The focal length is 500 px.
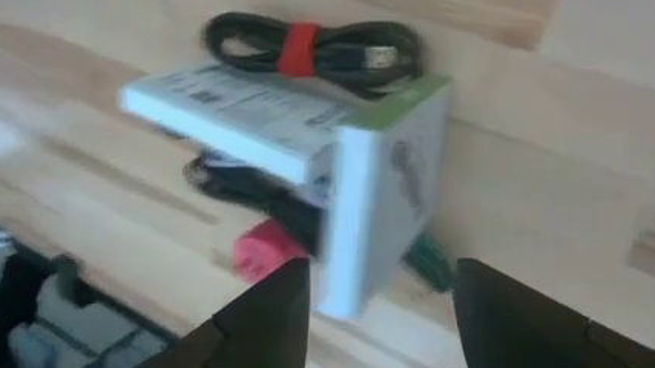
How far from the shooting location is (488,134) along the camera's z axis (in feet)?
0.882

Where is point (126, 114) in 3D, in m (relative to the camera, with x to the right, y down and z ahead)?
(-0.156, -0.054, 0.391)

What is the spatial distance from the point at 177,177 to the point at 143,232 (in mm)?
74

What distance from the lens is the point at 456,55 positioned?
263 mm

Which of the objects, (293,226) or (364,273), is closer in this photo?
(364,273)

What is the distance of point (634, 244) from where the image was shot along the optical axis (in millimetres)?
253

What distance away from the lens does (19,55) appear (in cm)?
42.7

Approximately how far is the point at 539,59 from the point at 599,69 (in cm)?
2.8

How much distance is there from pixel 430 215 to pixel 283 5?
15.3 centimetres

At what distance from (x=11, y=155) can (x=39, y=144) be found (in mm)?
50

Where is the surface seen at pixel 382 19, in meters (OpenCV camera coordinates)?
(0.030, -0.090, 0.274)

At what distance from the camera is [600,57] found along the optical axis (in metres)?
0.233

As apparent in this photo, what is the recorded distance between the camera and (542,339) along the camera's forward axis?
2.74 inches

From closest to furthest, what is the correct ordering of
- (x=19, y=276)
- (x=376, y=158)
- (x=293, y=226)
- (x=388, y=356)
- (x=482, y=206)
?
(x=376, y=158) < (x=482, y=206) < (x=293, y=226) < (x=388, y=356) < (x=19, y=276)

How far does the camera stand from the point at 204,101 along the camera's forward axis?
0.850 ft

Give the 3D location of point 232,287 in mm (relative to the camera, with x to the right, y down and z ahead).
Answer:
(-76, 83, 402)

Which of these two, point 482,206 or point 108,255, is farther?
point 108,255

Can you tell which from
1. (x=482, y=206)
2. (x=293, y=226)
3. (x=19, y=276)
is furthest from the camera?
(x=19, y=276)

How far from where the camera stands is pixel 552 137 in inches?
10.01

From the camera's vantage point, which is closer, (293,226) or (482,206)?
(482,206)

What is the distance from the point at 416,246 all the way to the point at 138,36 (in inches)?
9.61

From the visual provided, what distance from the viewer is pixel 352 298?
198 mm
